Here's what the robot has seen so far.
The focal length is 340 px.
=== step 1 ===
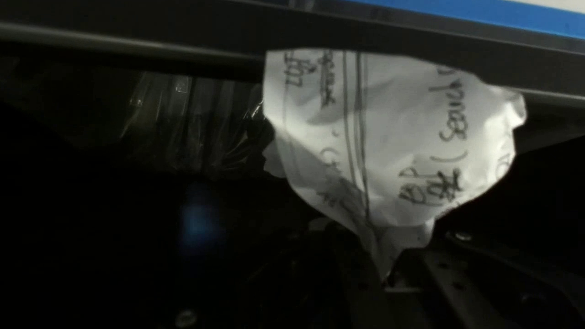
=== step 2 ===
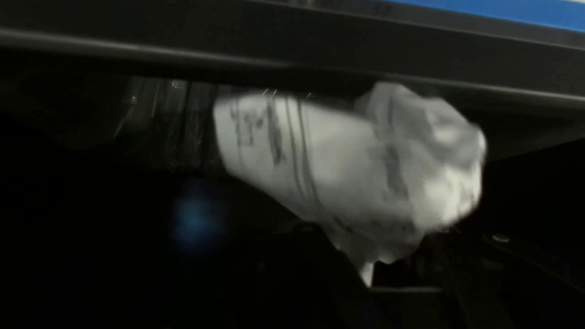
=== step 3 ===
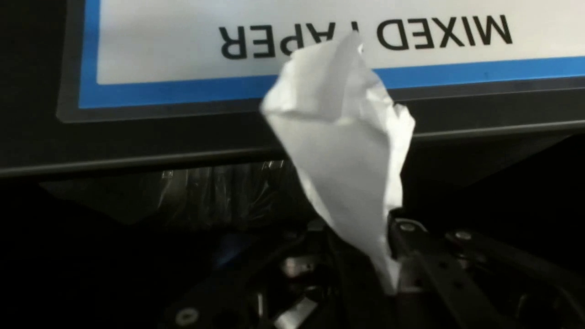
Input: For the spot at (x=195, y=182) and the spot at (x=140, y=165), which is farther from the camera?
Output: The spot at (x=195, y=182)
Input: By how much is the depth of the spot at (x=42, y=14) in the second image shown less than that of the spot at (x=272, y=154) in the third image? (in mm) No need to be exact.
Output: 66 mm
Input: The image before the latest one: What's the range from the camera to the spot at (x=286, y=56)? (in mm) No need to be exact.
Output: Approx. 95 mm
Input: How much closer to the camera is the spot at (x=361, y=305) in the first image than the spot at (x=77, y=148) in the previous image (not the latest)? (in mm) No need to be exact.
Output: 211 mm
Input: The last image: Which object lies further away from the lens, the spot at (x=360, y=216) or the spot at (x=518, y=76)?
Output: The spot at (x=518, y=76)
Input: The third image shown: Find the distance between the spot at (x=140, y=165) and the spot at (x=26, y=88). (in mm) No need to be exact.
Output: Approx. 57 mm
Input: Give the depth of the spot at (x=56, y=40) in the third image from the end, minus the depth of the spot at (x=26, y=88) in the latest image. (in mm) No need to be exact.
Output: -46 mm
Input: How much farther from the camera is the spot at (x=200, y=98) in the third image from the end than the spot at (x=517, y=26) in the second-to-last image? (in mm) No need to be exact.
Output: 342 mm
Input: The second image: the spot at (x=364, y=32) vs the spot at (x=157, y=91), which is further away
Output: The spot at (x=157, y=91)
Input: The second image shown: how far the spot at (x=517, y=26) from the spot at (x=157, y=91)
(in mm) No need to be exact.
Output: Approx. 369 mm
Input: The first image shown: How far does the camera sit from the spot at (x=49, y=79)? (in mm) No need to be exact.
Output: Approx. 195 mm
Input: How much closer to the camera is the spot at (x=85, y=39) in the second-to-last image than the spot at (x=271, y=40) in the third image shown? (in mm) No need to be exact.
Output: 73 mm
